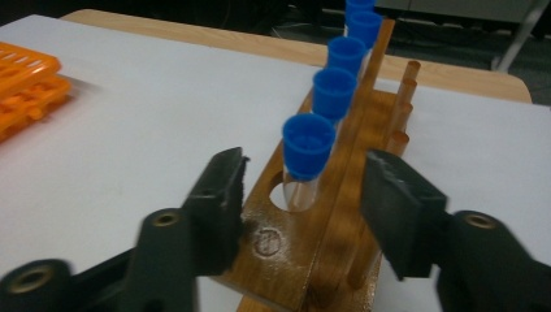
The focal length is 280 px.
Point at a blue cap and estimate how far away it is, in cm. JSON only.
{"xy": [308, 131], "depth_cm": 7.7}
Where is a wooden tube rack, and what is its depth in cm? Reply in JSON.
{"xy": [299, 251], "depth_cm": 10.0}
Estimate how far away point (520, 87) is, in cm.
33.9
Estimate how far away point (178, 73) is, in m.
0.359
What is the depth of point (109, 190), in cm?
23.4
